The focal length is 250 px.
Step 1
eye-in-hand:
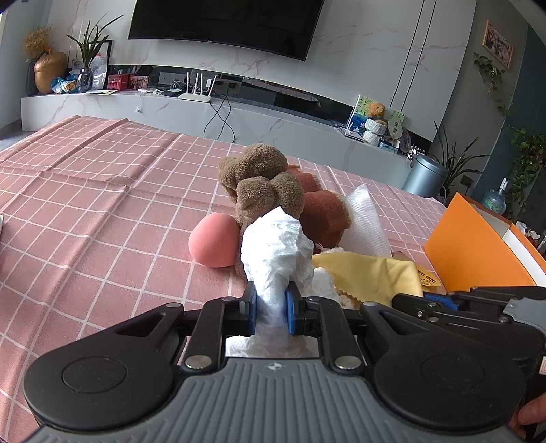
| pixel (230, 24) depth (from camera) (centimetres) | 113.2 |
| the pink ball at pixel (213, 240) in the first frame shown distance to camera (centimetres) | 21.7 |
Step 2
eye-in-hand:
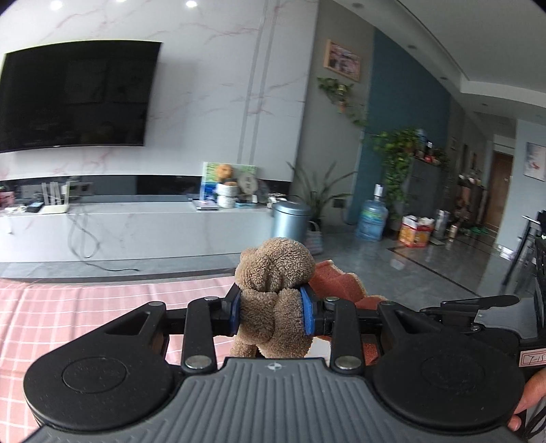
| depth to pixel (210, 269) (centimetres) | 146.5 |
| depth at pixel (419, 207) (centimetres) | 257.3 |
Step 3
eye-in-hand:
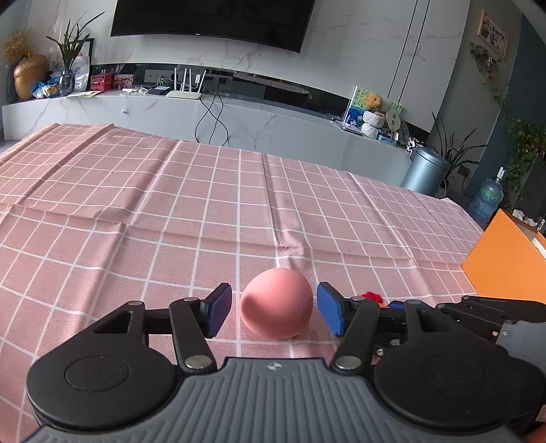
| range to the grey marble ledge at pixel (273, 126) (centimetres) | 132.4 |
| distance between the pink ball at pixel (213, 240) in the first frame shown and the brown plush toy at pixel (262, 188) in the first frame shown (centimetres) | 6.8 |
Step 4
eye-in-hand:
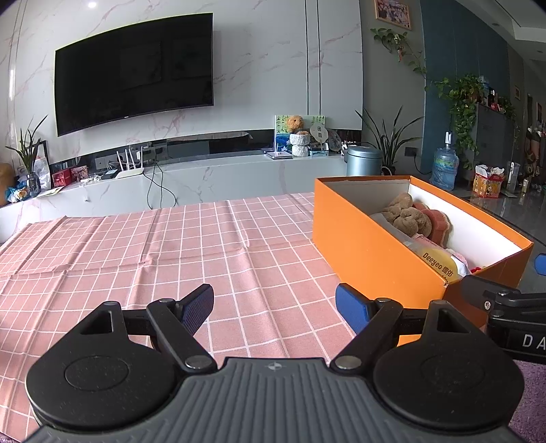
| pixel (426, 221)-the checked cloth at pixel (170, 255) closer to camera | pixel (426, 221) |
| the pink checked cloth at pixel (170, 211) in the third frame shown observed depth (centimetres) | 27.3 |
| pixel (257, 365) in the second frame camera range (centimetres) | 6.1 |
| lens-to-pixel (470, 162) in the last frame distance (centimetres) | 192.0 |
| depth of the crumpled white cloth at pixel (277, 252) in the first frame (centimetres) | 14.0 |
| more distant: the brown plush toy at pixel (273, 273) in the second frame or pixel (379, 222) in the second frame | pixel (379, 222) in the second frame |
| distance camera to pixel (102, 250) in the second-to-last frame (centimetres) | 20.2 |
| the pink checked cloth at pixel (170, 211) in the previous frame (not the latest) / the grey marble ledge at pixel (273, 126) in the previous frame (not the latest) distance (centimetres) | 118.9 |
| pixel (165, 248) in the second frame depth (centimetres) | 145.3 |
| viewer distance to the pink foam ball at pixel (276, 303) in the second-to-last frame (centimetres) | 15.8 |
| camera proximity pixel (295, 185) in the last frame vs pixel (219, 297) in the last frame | pixel (219, 297) in the last frame |
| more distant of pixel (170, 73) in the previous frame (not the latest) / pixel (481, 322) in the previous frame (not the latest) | pixel (170, 73) in the previous frame (not the latest) |
